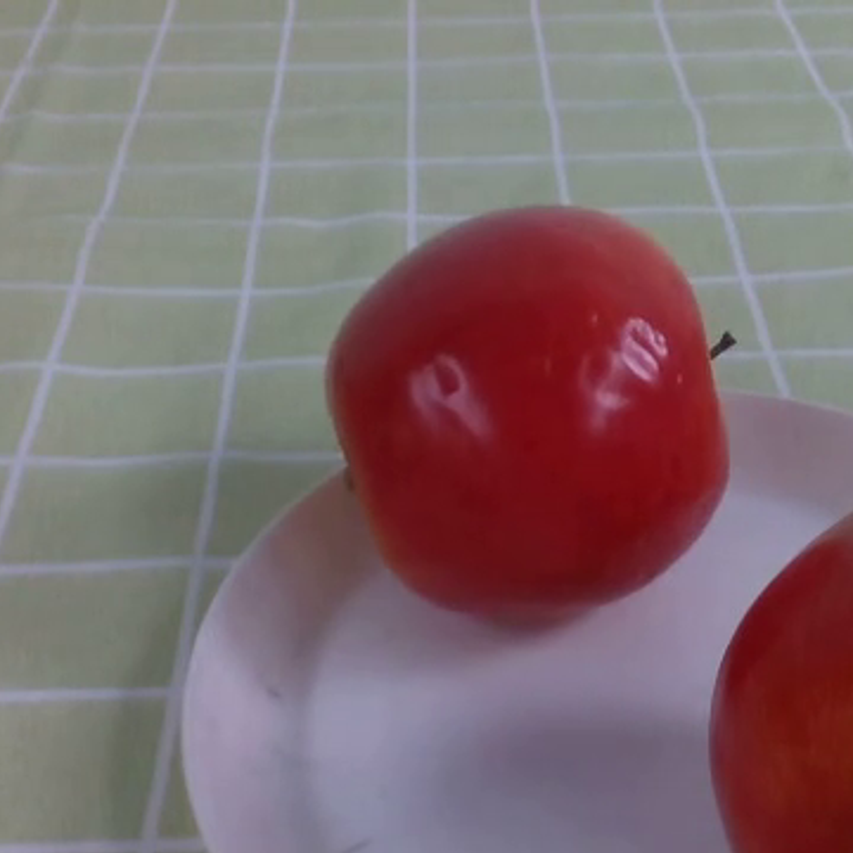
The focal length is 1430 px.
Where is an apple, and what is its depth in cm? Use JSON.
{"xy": [524, 408], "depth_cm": 24.6}
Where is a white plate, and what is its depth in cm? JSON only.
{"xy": [456, 816], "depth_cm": 26.8}
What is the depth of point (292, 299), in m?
0.410
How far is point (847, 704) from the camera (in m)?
0.192
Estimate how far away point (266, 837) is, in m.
0.258
